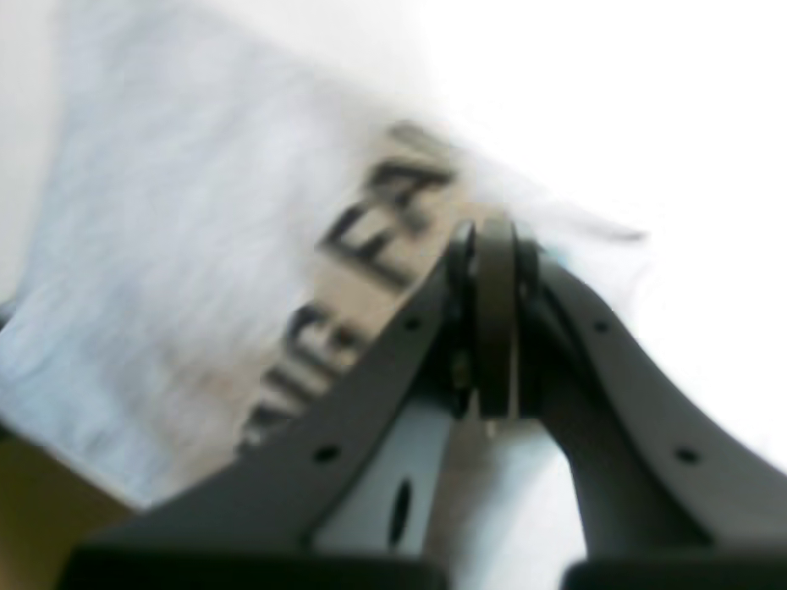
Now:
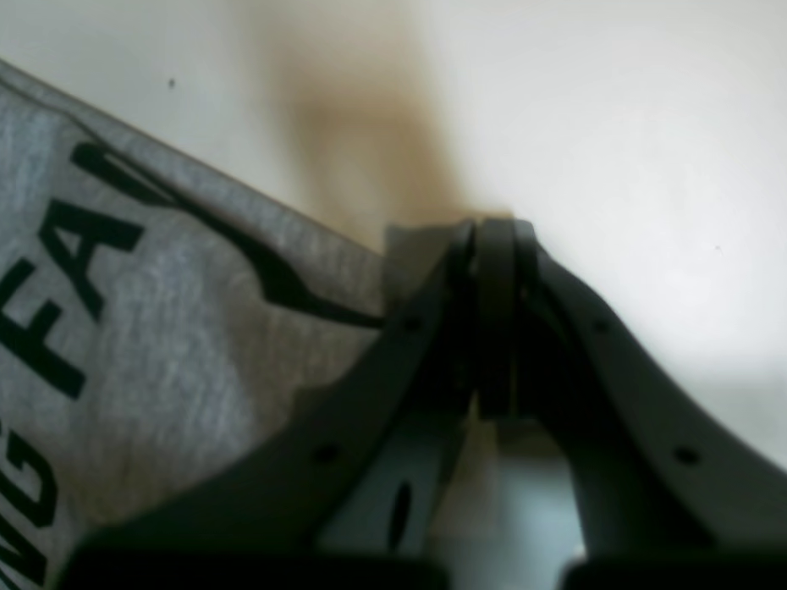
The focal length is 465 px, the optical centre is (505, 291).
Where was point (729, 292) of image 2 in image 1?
out of view
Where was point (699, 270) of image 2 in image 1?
out of view
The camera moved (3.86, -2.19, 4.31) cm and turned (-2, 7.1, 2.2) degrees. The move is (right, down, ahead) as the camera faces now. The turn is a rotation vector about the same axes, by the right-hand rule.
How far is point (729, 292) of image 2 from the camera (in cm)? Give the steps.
In image 1: out of view, so can't triangulate
Depth: about 11.3 cm
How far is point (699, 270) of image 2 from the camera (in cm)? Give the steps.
In image 1: out of view, so can't triangulate
Depth: about 11.3 cm
